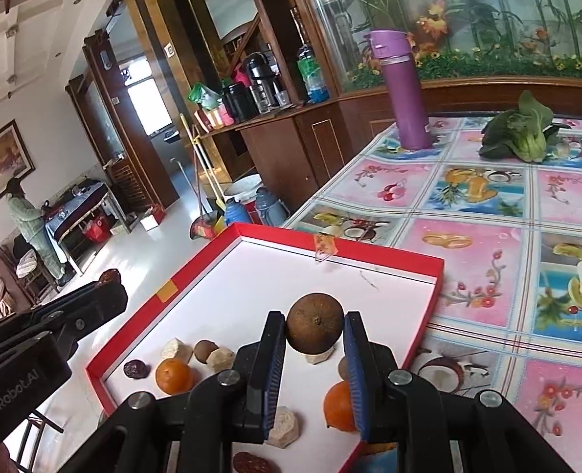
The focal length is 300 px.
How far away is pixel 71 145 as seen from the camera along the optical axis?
3.657 metres

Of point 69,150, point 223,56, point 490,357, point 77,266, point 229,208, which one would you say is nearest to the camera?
point 490,357

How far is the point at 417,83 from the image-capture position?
43.5cm

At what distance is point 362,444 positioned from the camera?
0.136 m

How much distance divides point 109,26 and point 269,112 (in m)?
2.556

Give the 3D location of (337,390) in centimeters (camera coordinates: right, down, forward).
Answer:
(2.6, 9.1, 16.0)

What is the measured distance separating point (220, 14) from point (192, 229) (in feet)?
13.002

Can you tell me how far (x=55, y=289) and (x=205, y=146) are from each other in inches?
104.69

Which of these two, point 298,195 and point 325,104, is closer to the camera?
point 325,104

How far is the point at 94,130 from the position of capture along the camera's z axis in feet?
12.329

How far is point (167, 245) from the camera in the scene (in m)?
2.506

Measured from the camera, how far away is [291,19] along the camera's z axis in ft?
4.464

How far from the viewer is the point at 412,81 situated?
0.428 metres

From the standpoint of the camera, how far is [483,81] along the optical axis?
0.904 metres

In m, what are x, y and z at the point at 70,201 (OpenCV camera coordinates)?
(-2.797, -0.445, 3.037)

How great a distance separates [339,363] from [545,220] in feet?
0.852

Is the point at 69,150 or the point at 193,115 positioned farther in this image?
the point at 69,150

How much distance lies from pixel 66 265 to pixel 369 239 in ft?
12.647

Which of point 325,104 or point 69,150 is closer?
point 325,104

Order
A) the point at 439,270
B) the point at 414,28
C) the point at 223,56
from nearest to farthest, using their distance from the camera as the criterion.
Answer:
the point at 439,270, the point at 414,28, the point at 223,56

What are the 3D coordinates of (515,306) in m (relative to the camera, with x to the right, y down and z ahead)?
(0.175, 0.055, 0.184)

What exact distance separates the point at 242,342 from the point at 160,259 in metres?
2.326

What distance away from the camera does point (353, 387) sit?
0.270 ft
